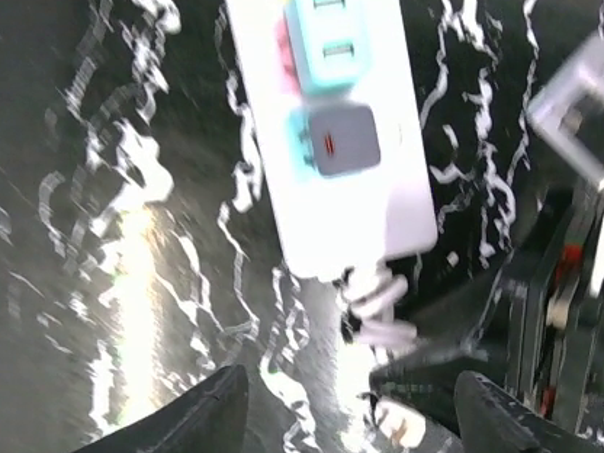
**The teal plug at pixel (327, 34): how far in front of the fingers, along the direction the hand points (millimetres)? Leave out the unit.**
138

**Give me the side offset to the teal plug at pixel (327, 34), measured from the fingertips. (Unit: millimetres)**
12 to the left

